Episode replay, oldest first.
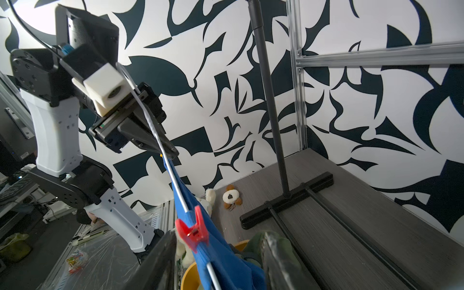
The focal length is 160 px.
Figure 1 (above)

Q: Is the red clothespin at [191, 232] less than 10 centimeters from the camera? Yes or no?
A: No
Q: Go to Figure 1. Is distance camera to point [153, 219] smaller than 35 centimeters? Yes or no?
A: No
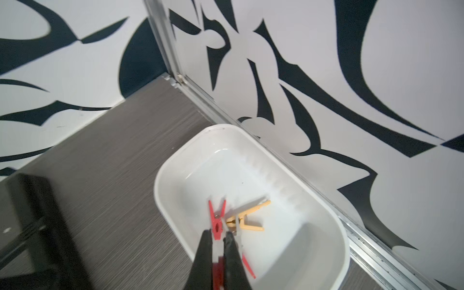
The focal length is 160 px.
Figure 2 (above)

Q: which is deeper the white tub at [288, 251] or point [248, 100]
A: Point [248, 100]
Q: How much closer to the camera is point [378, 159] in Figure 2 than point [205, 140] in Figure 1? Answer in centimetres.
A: 56.4 centimeters
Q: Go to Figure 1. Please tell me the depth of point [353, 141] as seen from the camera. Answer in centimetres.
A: Approximately 58.7 centimeters
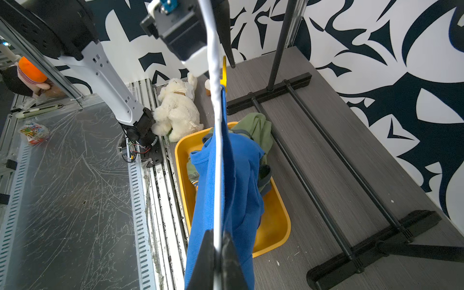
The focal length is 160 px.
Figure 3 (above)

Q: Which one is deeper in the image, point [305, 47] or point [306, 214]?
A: Point [305, 47]
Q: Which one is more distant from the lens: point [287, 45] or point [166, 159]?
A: Point [287, 45]
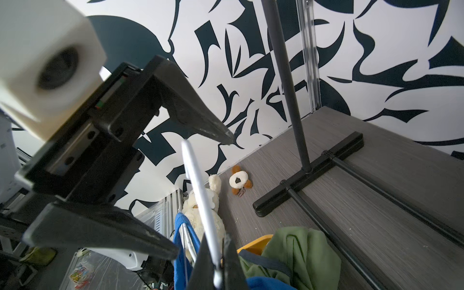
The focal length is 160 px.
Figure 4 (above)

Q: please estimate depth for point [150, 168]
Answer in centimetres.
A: Approximately 66.3 centimeters
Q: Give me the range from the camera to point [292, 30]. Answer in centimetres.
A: Approximately 56.9 centimeters
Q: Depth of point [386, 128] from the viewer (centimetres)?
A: Approximately 50.1 centimeters
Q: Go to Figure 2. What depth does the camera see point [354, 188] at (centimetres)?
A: Approximately 24.9 centimeters
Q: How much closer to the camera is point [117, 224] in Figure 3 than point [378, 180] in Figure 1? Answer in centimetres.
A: 7.2 centimeters
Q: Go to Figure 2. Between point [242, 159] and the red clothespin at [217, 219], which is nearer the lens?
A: The red clothespin at [217, 219]
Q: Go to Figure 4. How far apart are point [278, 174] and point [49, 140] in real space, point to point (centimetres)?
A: Approximately 55.2 centimeters
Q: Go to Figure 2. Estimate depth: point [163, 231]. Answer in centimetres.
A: Approximately 26.1 centimeters
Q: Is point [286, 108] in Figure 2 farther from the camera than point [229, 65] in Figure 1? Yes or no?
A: No
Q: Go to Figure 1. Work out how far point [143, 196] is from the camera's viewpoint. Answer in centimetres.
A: Approximately 79.6 centimeters
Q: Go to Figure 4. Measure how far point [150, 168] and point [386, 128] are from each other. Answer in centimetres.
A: Approximately 82.9 centimeters
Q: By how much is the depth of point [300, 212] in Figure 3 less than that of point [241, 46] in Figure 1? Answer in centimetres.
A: 16.7 centimeters
